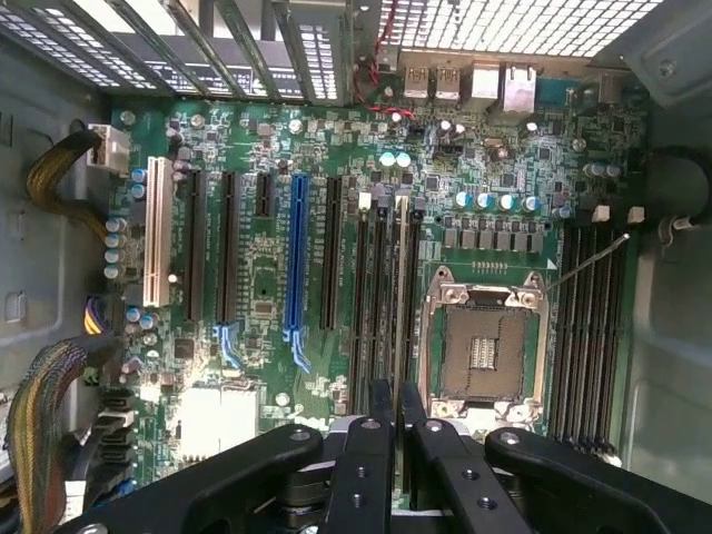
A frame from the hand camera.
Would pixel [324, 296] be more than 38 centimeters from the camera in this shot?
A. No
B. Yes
A
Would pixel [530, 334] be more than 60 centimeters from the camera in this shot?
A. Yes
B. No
B
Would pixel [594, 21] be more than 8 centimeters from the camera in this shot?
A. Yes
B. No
A
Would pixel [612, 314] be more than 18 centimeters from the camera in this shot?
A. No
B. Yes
B
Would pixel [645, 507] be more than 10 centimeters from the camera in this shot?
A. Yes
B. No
B
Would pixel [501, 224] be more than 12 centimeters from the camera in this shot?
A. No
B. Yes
B
